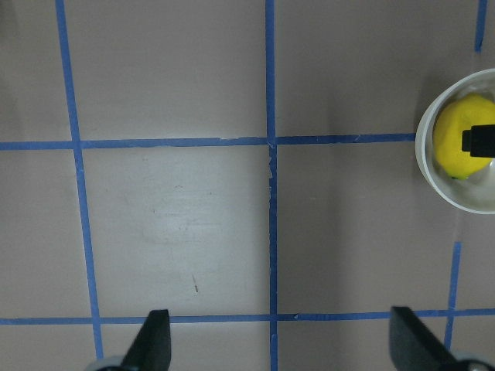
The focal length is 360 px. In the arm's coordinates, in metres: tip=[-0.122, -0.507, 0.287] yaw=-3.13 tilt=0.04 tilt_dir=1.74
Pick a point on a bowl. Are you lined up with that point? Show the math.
Bowl: at (472, 195)
Going straight down, the gripper lands at: (259, 195)
Offset right in the image ≈ 0.263 m
Offset up in the image ≈ -0.003 m
Image right, in the arm's axes = (cos(yaw), sin(yaw)) = (cos(-3.13), sin(-3.13)) = (-1.000, -0.012)
Image up, in the arm's axes = (-sin(yaw), cos(yaw)) = (0.012, -1.000)
Move = offset right × image right + offset up × image up = 0.263 × (-1.000, -0.012) + (-0.003) × (0.012, -1.000) = (-0.263, 0.000) m
Target = tip + move = (-0.122, -0.507) + (-0.263, 0.000) = (-0.385, -0.507) m
Length of the move = √((-0.263)² + 0.000²) = 0.263 m
Lined up (within 0.02 m)? 0.263 ≥ 0.02, so no
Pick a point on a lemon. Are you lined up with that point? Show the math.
Lemon: at (473, 110)
Going straight down, the gripper lands at: (259, 195)
Offset right in the image ≈ 0.230 m
Offset up in the image ≈ 0.098 m
Image right, in the arm's axes = (cos(yaw), sin(yaw)) = (cos(-3.13), sin(-3.13)) = (-1.000, -0.012)
Image up, in the arm's axes = (-sin(yaw), cos(yaw)) = (0.012, -1.000)
Move = offset right × image right + offset up × image up = 0.230 × (-1.000, -0.012) + 0.098 × (0.012, -1.000) = (-0.229, -0.101) m
Target = tip + move = (-0.122, -0.507) + (-0.229, -0.101) = (-0.351, -0.608) m
Length of the move = √((-0.229)² + (-0.101)²) = 0.250 m
Lined up (within 0.02 m)? 0.250 ≥ 0.02, so no
